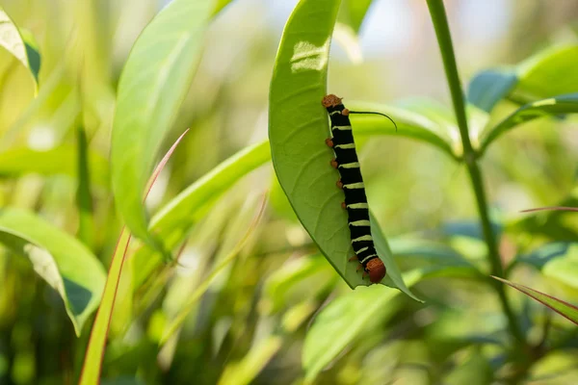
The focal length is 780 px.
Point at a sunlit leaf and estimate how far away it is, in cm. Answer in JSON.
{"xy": [196, 205], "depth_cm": 50.4}
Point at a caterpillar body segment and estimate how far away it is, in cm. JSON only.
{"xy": [353, 187], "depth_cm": 47.0}
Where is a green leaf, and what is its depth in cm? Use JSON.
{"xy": [209, 279], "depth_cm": 57.2}
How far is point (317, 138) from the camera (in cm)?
43.3
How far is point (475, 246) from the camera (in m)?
0.663
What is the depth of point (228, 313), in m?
0.760
